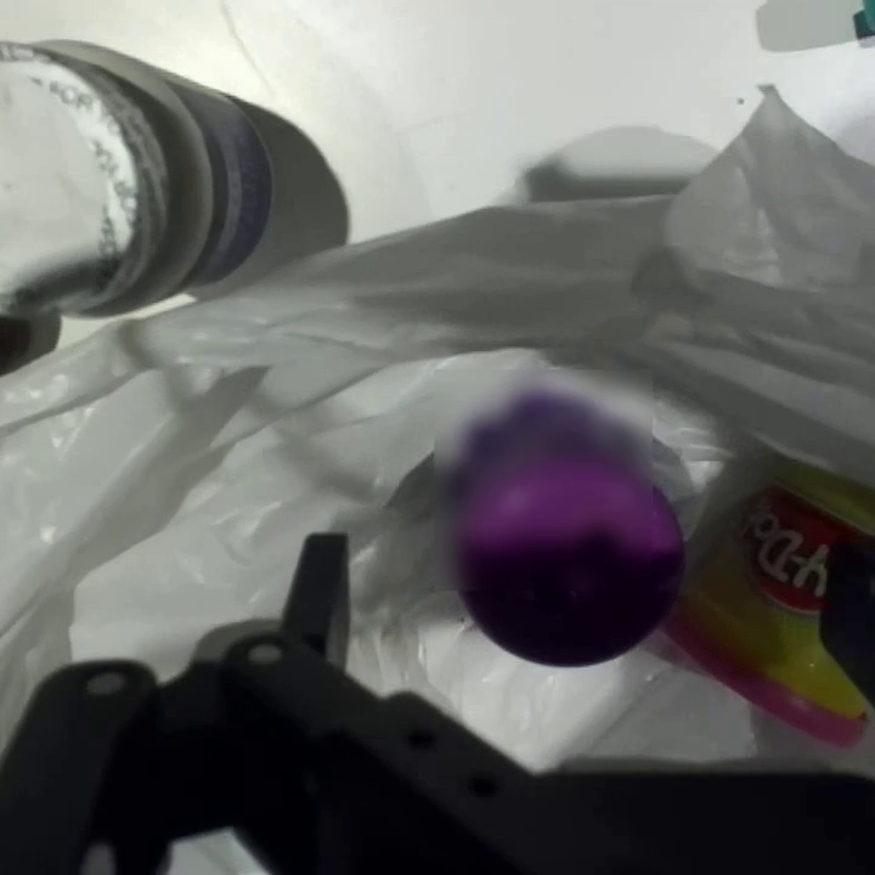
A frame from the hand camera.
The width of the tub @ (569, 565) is 4.3 centimeters.
